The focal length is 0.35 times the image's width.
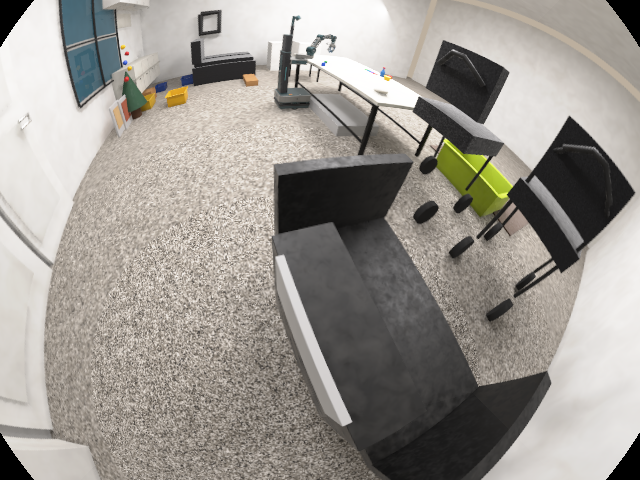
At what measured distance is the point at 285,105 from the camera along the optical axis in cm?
293.2

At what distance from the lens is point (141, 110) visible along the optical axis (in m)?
2.81

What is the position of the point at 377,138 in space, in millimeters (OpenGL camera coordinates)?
(806, 1422, -2865)

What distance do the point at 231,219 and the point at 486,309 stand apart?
230.1cm

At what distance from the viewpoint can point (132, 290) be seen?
1.20 metres

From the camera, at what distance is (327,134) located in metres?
2.70

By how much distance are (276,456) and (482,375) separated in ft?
5.04

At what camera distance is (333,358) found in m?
0.38

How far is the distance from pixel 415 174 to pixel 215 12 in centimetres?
627.4

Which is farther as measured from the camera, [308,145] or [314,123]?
[314,123]

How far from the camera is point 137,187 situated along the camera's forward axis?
5.750 feet

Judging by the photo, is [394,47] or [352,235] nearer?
[352,235]

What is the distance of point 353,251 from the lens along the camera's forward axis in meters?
1.14

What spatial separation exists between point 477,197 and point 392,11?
743.0cm

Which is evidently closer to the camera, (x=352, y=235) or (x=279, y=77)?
(x=352, y=235)

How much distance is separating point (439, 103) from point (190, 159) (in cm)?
257.8

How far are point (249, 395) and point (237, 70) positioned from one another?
18.511 feet

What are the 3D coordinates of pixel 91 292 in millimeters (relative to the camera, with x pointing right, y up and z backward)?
(-1804, -415, -1082)

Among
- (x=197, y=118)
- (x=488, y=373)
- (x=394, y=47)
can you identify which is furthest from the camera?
(x=394, y=47)

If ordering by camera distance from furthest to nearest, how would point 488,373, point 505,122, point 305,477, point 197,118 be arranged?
point 505,122 → point 197,118 → point 488,373 → point 305,477

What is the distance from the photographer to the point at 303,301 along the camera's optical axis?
17.31 inches

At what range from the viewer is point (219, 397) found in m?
0.96

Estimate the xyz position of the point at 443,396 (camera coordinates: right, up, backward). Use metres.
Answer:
(0.565, -0.716, -0.744)
